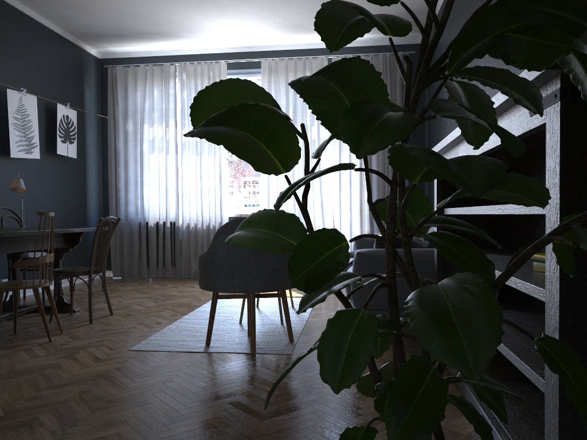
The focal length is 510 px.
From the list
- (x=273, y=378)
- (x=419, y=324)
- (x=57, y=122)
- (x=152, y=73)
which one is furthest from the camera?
(x=152, y=73)

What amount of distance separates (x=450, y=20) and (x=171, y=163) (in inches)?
148

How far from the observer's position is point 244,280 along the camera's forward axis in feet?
9.83

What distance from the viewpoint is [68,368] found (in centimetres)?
273

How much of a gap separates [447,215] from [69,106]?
15.7 ft

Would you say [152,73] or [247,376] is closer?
[247,376]

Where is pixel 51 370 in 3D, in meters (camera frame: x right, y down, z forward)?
(-1.29, 0.76, 2.70)

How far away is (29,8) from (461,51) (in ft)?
19.0

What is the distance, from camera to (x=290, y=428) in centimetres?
194

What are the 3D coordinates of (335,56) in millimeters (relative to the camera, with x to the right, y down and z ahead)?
(514, -2126, 6291)

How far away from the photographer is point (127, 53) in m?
6.78

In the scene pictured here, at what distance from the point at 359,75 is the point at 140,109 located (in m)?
6.28

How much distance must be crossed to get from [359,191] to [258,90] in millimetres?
5325

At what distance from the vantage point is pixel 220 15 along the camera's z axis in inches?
218

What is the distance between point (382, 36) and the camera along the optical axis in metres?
6.26

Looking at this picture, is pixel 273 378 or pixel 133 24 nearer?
pixel 273 378

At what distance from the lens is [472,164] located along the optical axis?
60 centimetres

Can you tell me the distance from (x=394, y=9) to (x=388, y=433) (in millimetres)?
5459

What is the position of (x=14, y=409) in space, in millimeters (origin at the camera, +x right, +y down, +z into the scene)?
(-1184, 771, 2154)

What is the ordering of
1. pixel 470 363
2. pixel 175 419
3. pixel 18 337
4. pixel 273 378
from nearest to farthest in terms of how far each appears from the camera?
pixel 470 363 < pixel 175 419 < pixel 273 378 < pixel 18 337

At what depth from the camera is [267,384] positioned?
2454 mm

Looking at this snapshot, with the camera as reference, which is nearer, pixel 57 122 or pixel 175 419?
pixel 175 419

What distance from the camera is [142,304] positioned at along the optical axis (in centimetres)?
470
